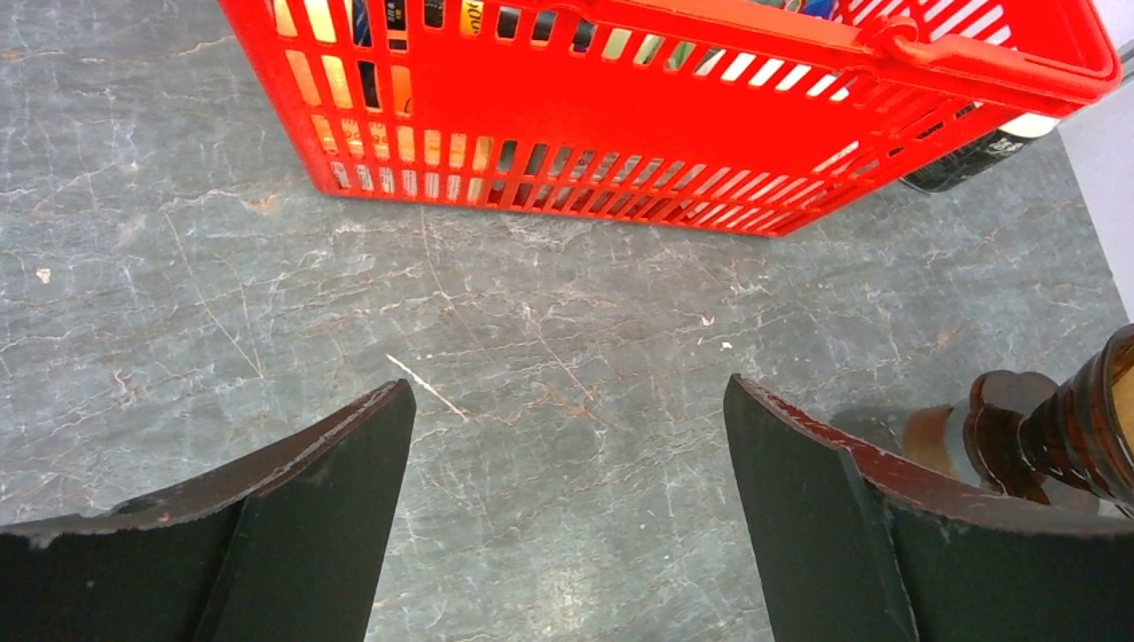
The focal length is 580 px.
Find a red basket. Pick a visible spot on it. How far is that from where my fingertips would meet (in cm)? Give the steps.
Where the fingertips would meet: at (569, 394), depth ≈ 14.9 cm
Red basket: at (706, 114), depth ≈ 31.2 cm
Forward = object depth − fingertip depth = 31.2 − 14.9 = 16.3 cm
Right of the fingertips ≈ 7.2 cm
Down from the fingertips ≈ -13.1 cm
Straight-line distance = √(forward² + right² + down²) = √(16.3² + 7.2² + (-13.1)²) = 22.1 cm
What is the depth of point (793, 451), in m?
0.104
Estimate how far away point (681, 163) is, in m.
0.382
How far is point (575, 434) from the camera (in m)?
0.400
